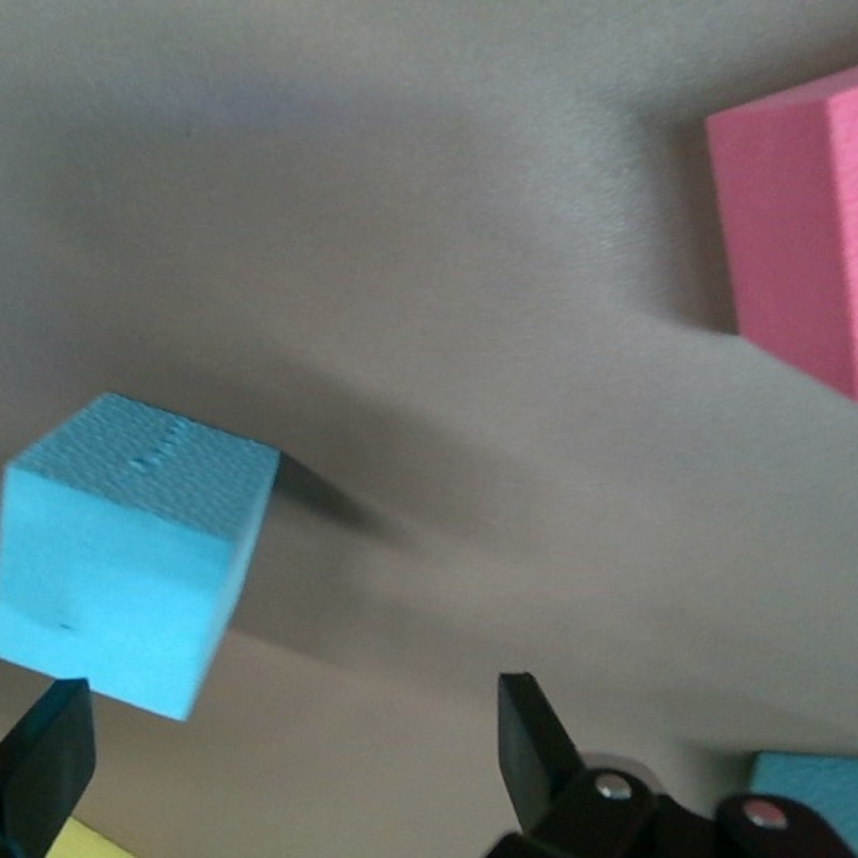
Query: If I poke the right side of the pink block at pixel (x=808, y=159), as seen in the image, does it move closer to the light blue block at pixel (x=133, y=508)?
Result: yes
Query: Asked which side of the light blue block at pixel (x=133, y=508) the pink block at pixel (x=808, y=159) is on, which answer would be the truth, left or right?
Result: right
